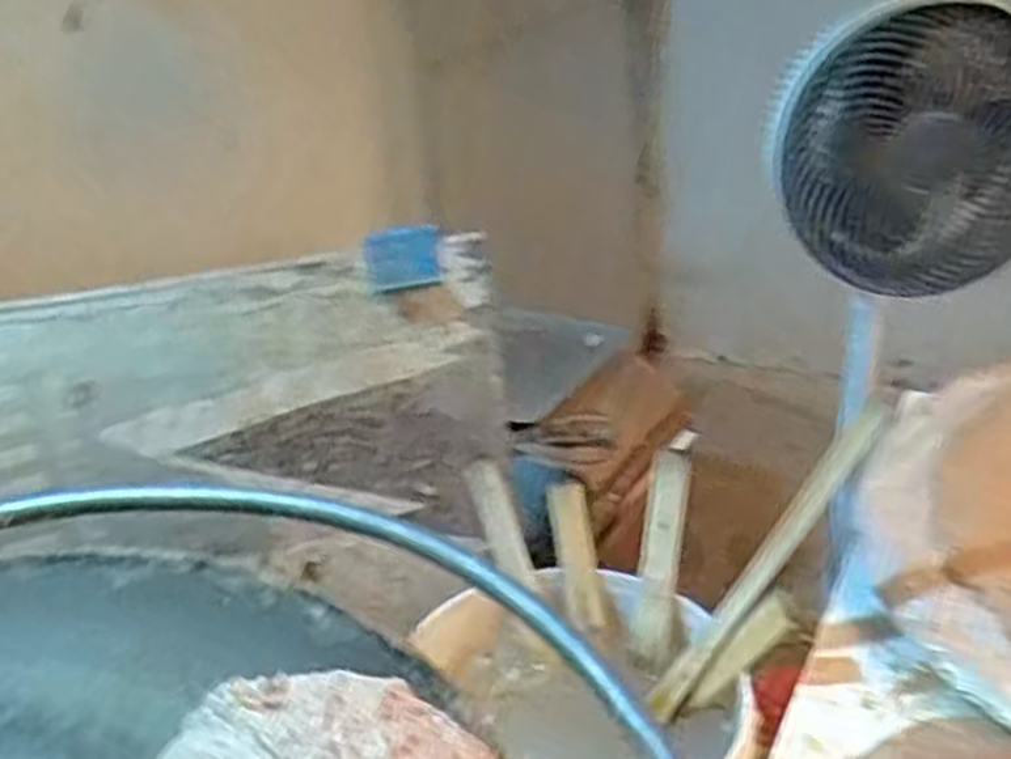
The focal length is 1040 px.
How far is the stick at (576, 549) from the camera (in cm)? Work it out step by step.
Edge pixels: (564, 483), (590, 634)
True size ≈ 13.8 cm
Size in pixels = √((590 - 564)² + (634 - 483)²) = 153 px
Depth = focal length · true size / size in pixels = 1040 · 13.8 / 153 = 93.8 cm
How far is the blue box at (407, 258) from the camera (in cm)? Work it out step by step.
Edge pixels: (363, 258), (439, 258)
True size ≈ 7.1 cm
Size in pixels = 439 - 363 = 76 px
Depth = focal length · true size / size in pixels = 1040 · 7.1 / 76 = 97.2 cm
